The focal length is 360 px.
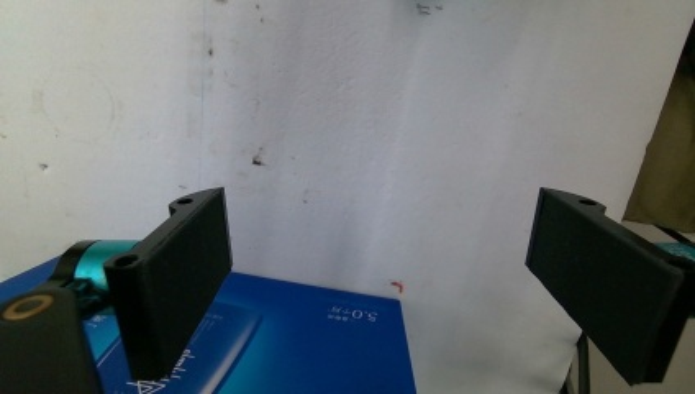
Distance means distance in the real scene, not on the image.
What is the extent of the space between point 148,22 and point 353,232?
19.1 centimetres

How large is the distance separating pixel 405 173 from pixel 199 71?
0.151 meters

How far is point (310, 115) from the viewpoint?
23.4 cm

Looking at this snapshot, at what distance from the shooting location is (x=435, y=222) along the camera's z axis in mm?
248

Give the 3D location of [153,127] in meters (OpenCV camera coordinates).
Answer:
(-0.131, -0.047, 0.239)

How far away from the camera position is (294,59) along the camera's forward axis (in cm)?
22.6

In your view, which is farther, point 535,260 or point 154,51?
point 154,51

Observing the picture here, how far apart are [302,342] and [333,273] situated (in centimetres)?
6.6

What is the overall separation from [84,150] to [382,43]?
216 mm

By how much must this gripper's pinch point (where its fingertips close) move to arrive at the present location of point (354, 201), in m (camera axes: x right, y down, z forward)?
(-0.004, -0.003, 0.134)

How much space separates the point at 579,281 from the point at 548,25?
19.4 centimetres

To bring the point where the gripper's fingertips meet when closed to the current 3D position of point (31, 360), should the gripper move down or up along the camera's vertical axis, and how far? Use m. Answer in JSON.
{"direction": "down", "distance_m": 0.016}

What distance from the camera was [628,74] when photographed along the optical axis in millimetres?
221

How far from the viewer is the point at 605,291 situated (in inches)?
2.99

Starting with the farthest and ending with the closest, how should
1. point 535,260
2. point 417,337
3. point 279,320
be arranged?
1. point 417,337
2. point 279,320
3. point 535,260

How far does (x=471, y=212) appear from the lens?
0.245 m

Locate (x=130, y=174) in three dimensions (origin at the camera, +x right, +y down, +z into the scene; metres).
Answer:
(-0.151, -0.015, 0.248)

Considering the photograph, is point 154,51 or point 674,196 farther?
point 674,196

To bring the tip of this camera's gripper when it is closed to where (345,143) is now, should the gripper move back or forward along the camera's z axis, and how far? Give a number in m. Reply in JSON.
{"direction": "forward", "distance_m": 0.125}

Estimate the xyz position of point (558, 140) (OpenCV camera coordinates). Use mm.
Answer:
(139, -37, 232)

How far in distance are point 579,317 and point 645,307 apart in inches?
0.77

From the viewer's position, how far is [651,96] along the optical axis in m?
0.223

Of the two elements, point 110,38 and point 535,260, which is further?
point 110,38

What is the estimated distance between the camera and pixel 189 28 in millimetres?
224

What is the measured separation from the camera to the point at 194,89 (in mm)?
233

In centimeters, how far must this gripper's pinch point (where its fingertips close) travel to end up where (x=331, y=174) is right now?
13.3

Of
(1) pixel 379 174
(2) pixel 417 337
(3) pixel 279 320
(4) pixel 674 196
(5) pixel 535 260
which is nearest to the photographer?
(5) pixel 535 260
